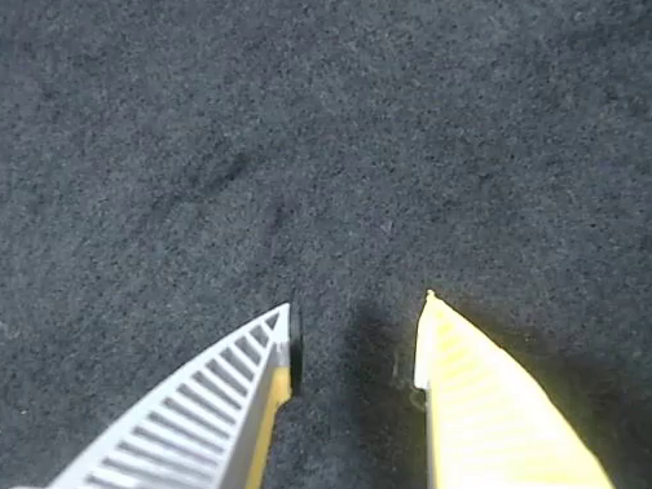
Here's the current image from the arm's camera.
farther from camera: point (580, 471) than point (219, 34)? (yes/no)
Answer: No.
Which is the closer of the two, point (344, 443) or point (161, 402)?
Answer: Point (161, 402).
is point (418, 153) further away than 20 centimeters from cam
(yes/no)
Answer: No.
